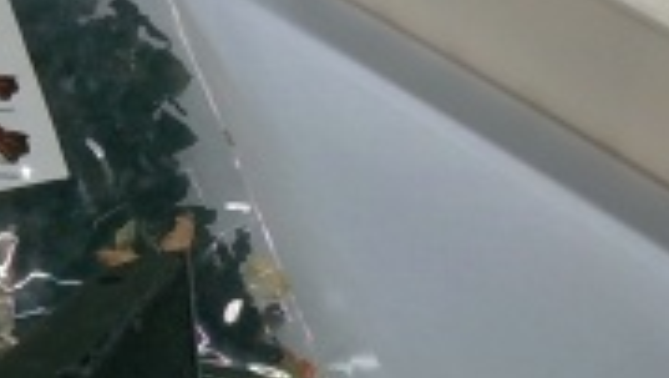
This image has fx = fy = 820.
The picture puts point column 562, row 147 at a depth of 22.2 cm.
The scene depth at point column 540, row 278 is 19.2 cm.
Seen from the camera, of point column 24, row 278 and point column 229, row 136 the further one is point column 229, row 136.
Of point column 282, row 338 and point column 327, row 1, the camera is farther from point column 327, row 1.
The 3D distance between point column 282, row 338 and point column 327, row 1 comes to 11.8 cm.
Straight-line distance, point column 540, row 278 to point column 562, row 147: 4.7 cm.
